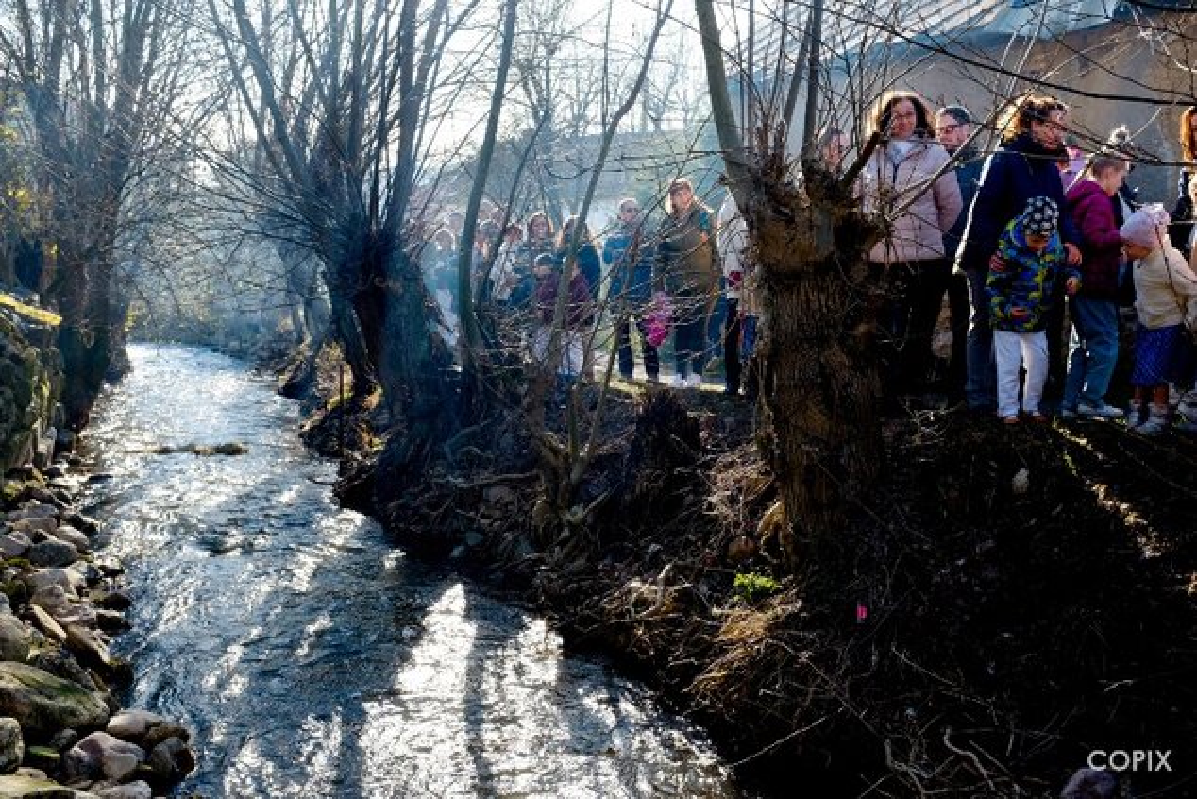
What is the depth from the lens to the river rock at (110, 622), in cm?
676.2
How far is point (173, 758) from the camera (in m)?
4.832
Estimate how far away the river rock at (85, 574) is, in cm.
755.1
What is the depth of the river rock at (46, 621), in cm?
598.0
